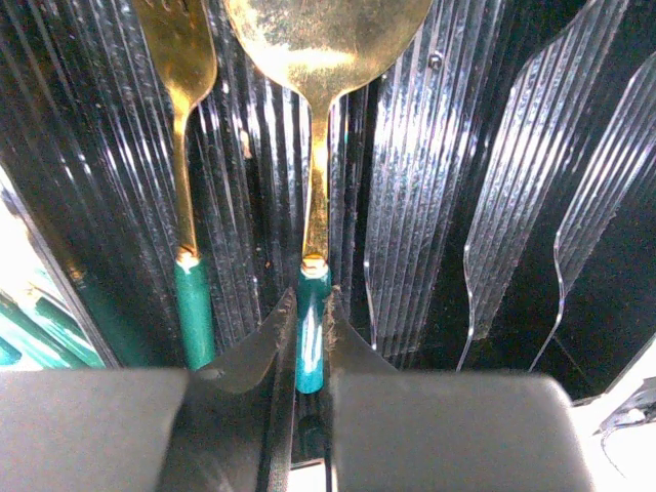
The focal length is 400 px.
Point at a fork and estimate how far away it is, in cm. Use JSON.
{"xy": [174, 25], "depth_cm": 9.4}
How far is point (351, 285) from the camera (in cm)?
18.0
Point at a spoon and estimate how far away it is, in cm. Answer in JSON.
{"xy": [322, 48], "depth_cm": 9.9}
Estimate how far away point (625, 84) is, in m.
0.140
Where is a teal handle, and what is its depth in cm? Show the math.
Position in the image: (195, 306)
Edges: (180, 315), (210, 312)
Apparent size = √((210 - 180)² + (315 - 312)²) = 30 px
Physical size ≈ 1.1 cm
Depth = focal length × physical size / apparent size = 400 × 1.1 / 30 = 14.7 cm
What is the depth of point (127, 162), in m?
0.123
